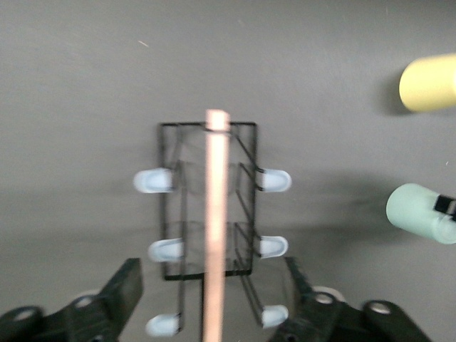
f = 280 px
<question>Is the yellow cup to the gripper's left or to its right?</question>
<answer>Right</answer>
<question>After a 0.3 m push forward along its pointing axis, is the end effector still shy of the yellow cup?</question>
<answer>No</answer>
<question>In the wrist-mounted camera's frame, is an up or a down shift needed to point at the yellow cup?</question>
<answer>Up</answer>
